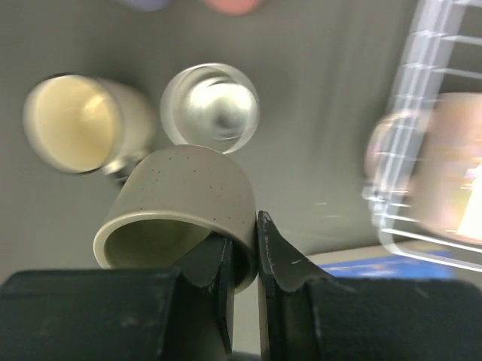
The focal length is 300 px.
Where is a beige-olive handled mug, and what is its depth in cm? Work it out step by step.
Pixel: (186, 192)
Opposite edges: (116, 200), (255, 225)
Apparent size = sqrt((255 - 116)**2 + (225 - 200)**2) = 141 px
Physical size ~ 5.5 cm
Depth = focal length * physical size / apparent size = 300 * 5.5 / 141 = 11.7 cm
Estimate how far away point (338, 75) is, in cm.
30.9
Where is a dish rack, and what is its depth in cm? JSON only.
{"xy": [434, 35], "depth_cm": 29.0}
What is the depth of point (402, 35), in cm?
29.4
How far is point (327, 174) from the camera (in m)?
0.334
